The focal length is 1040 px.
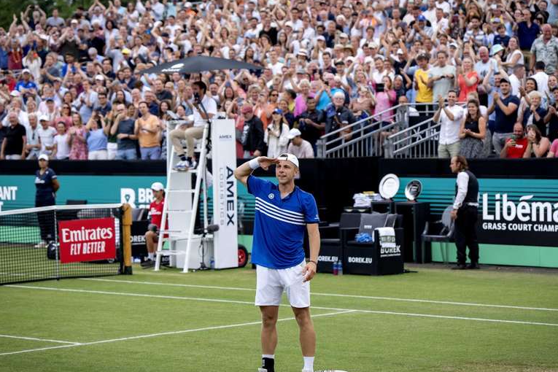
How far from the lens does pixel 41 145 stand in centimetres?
2907

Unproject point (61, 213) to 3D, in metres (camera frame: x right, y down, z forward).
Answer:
(-5.18, 0.65, 24.92)

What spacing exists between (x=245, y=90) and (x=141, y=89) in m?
3.21

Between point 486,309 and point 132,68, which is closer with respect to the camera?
point 486,309

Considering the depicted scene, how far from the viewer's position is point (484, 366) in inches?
436

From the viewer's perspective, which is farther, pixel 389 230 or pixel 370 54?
pixel 370 54

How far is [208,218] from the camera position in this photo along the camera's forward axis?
76.6ft

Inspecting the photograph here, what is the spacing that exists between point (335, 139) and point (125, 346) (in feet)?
37.6

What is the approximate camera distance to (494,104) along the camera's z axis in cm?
2193

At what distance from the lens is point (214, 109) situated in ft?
83.5

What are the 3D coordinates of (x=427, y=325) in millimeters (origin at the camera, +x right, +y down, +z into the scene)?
(1992, 1879, 14010)

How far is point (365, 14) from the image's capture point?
2832cm

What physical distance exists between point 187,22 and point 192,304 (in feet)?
59.9

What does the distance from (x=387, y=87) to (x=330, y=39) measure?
4.72 m

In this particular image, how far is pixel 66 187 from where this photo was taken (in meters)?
28.3

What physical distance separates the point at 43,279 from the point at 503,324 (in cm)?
990

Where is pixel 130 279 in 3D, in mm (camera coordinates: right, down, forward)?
(-2888, 1814, 20382)

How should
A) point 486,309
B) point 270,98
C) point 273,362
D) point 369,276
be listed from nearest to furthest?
point 273,362
point 486,309
point 369,276
point 270,98

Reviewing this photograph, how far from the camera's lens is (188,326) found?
14.3 m

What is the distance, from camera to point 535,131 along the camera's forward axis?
20.8 meters

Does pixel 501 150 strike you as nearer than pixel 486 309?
No

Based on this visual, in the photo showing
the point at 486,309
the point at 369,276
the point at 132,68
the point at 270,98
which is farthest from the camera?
the point at 132,68

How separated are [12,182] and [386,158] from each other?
38.4ft
